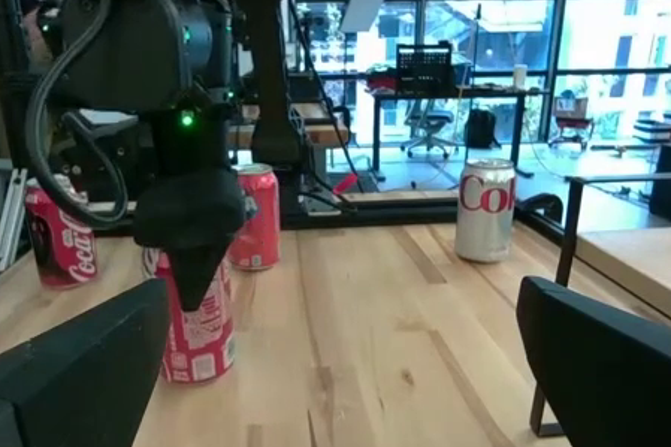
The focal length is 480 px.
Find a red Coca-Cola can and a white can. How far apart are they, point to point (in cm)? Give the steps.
Red Coca-Cola can: pixel (62, 238), depth ≈ 58.7 cm
White can: pixel (486, 186), depth ≈ 59.3 cm
Offset across the image ≈ 52.4 cm
Depth offset = 59.3 - 58.7 = 0.6 cm
Total distance = √(offset across the image² + depth offset²) = √(52.4² + 0.6²) = 52.4 cm
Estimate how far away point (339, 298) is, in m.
0.55
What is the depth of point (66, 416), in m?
0.07
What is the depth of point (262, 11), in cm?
55.6
